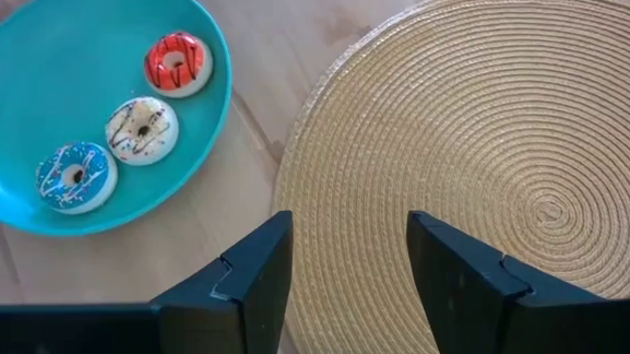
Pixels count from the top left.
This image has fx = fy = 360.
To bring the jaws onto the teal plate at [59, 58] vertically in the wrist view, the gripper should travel 4.1 centimetres up.
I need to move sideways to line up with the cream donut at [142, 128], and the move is 13.3 centimetres to the left.
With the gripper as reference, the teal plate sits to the left.
